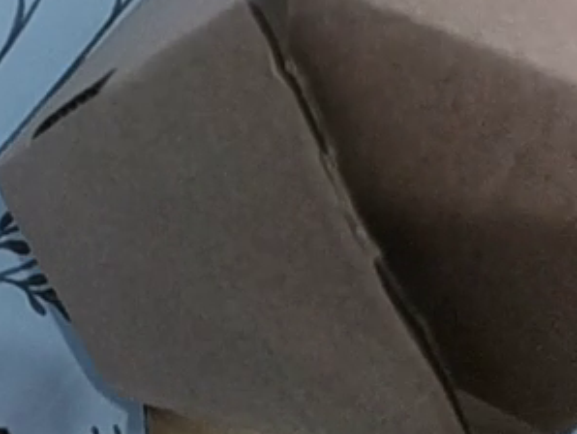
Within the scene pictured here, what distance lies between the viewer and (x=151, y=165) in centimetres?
7.7

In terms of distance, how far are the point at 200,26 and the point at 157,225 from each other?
0.107ft

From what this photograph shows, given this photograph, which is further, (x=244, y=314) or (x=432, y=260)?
(x=244, y=314)

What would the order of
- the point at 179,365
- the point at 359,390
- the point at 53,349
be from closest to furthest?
the point at 359,390, the point at 179,365, the point at 53,349

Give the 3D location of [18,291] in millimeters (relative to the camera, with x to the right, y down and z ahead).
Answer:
(-61, 18, 142)

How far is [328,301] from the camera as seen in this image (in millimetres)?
69

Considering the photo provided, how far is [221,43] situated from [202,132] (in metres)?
0.012

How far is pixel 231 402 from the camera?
0.100 m

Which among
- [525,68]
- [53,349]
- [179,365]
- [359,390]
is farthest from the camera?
[53,349]

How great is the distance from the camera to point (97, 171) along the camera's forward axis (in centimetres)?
8.7

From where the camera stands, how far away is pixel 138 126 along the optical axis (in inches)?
2.93

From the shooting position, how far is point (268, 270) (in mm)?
73

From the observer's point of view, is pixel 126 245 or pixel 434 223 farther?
pixel 126 245

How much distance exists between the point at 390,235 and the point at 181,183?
0.086 feet

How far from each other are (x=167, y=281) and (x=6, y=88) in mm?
86

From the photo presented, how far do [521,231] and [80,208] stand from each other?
0.065 m

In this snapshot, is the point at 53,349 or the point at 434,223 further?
the point at 53,349

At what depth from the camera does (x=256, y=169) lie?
0.214 ft

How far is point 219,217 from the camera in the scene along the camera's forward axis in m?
0.074

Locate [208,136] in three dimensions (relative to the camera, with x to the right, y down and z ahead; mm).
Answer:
(-8, -8, 67)

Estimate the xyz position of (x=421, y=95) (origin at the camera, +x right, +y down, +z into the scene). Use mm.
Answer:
(11, -10, 54)

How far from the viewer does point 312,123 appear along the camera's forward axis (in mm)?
58

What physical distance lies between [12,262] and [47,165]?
5.7 cm
